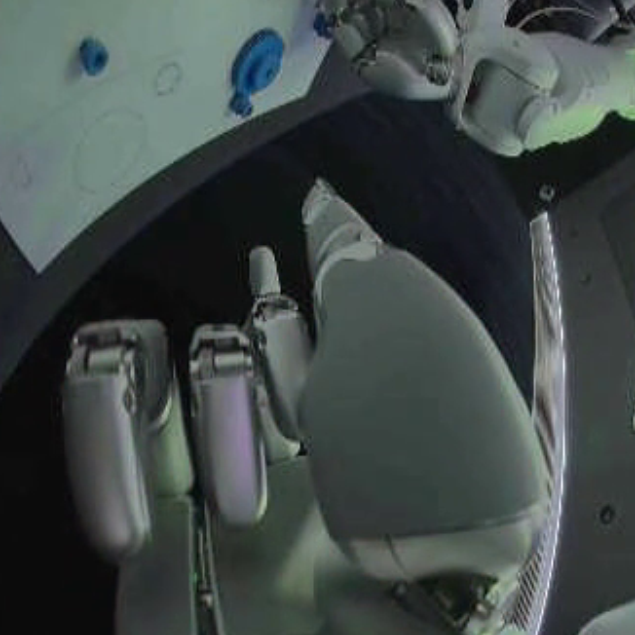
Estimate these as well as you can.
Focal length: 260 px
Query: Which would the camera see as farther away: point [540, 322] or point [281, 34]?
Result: point [540, 322]
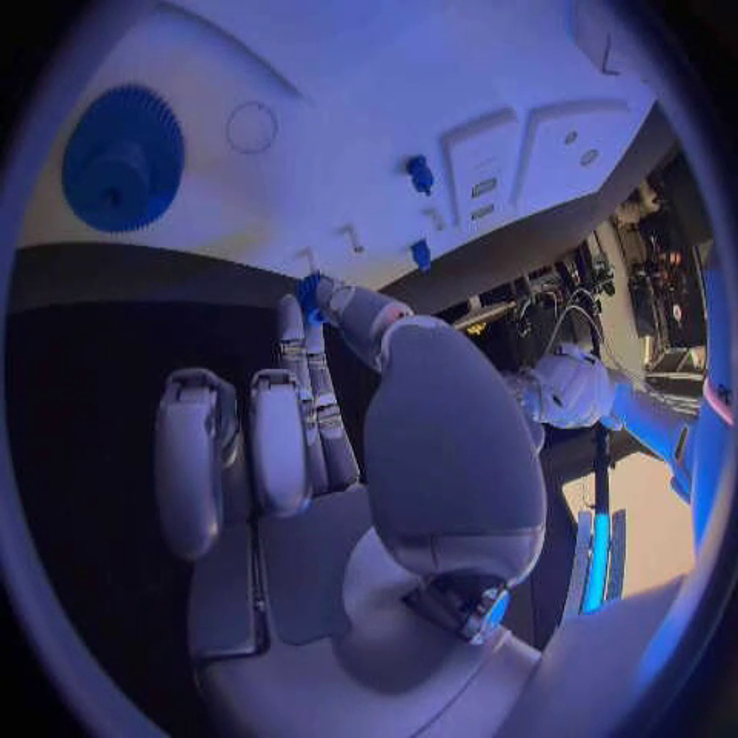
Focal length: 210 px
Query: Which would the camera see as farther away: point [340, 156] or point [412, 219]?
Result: point [412, 219]
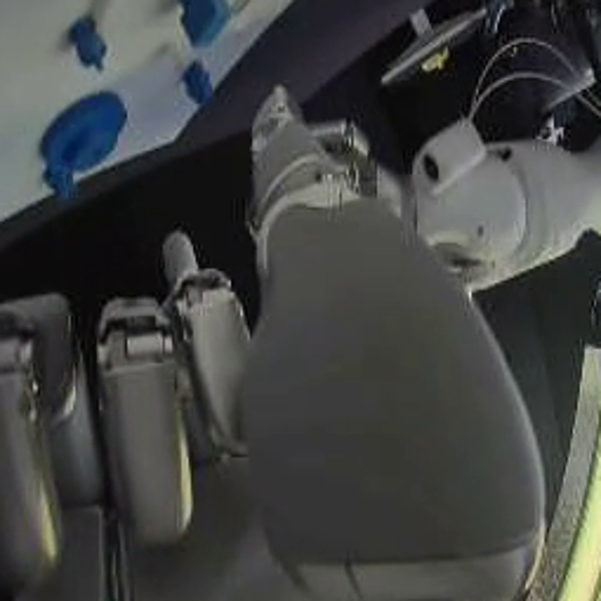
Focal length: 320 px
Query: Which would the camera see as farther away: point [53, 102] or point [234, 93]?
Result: point [234, 93]
